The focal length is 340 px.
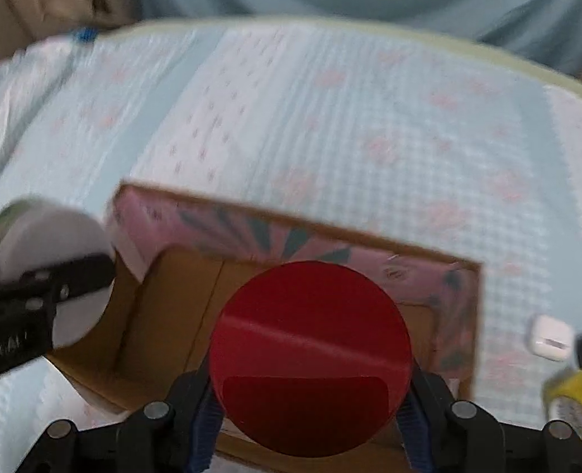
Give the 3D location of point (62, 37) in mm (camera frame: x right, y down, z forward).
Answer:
(-559, -492, 594)

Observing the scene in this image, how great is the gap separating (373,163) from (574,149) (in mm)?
315

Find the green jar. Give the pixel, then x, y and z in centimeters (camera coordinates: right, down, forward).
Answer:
(49, 244), at (-10.3, 0.2, 12.0)

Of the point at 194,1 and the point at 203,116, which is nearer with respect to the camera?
the point at 203,116

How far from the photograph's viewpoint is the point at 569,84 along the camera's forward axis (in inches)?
16.54

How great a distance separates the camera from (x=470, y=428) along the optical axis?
2.36 inches

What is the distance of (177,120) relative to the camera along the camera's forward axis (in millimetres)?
447

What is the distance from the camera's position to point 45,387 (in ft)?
0.946

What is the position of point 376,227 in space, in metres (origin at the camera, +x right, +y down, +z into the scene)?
(0.086, -0.010, 0.340)

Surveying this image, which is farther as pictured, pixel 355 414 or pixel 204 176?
pixel 204 176

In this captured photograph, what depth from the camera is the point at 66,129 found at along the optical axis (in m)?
0.484

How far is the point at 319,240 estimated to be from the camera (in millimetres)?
250

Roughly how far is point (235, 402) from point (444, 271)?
0.661ft

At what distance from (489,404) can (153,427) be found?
29.3 centimetres

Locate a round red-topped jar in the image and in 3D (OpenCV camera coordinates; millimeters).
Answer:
(310, 356), at (4, 27, 74)

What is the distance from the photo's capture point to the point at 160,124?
44.8 centimetres

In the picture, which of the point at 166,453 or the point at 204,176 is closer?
the point at 166,453

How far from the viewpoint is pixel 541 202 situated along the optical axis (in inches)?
12.91

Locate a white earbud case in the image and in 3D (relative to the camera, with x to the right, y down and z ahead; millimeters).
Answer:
[549, 336], at (248, 93, 251)

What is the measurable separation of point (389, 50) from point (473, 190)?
11.09 inches
